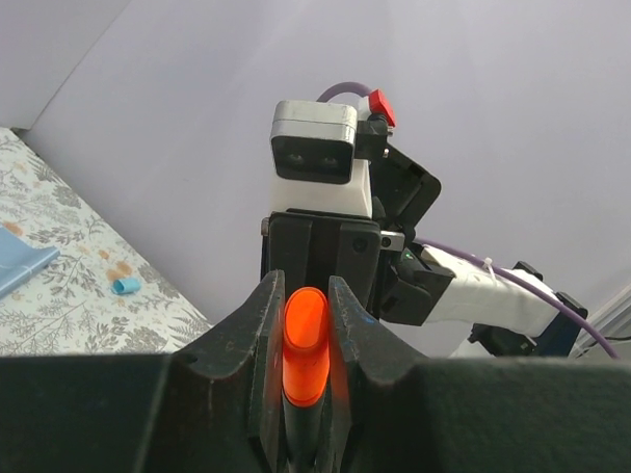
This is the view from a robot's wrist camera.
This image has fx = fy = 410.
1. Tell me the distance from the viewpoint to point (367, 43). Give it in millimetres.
721 millimetres from the camera.
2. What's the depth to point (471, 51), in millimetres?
The camera is 707 millimetres from point (471, 51).
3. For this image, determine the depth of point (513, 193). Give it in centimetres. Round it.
It's roughly 73 centimetres from the lens.
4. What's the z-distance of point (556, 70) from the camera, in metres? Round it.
Looks like 0.70 metres.
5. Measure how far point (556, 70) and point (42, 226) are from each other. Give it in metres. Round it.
Approximately 0.87 metres.
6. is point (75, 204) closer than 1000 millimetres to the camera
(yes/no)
yes
